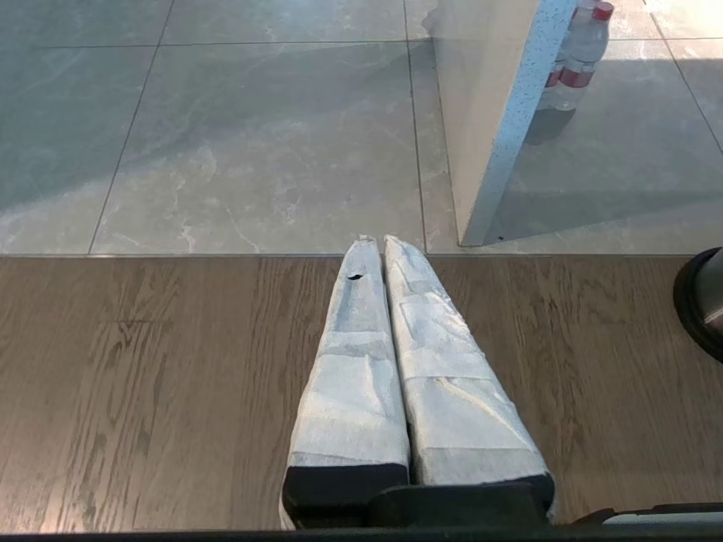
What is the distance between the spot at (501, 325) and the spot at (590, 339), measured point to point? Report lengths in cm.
14.2
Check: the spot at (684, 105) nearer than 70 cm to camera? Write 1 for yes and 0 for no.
0
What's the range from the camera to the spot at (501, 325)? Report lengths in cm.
81.2
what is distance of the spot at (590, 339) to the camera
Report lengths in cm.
80.4
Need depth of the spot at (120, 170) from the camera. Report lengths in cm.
97.6
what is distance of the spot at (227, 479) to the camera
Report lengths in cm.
67.3
